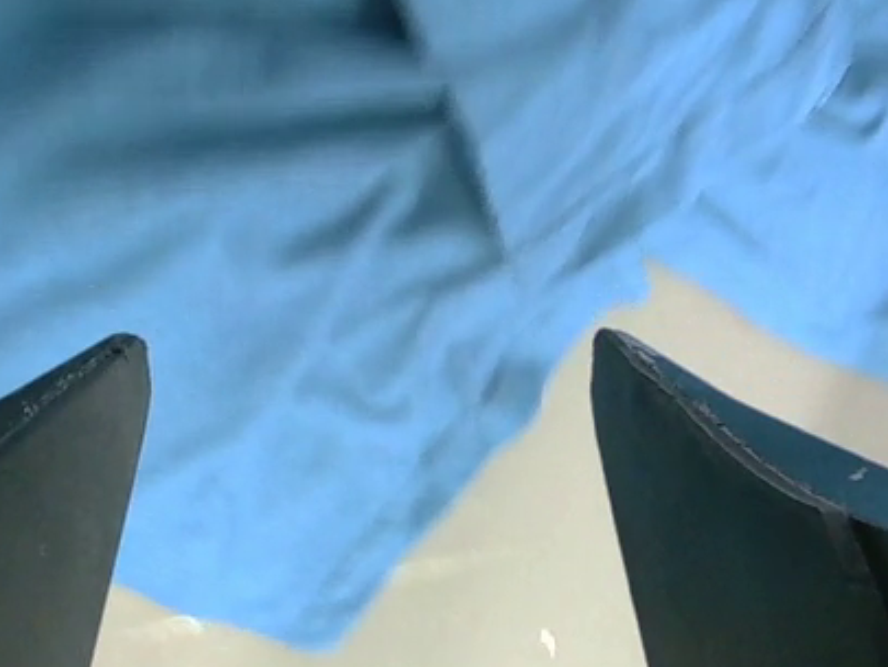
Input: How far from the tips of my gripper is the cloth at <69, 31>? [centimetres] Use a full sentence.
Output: The cloth at <69, 31> sits 9cm from the gripper's fingertips.
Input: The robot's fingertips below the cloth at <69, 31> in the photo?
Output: Yes.
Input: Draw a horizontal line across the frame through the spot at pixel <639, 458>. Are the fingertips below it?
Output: No.
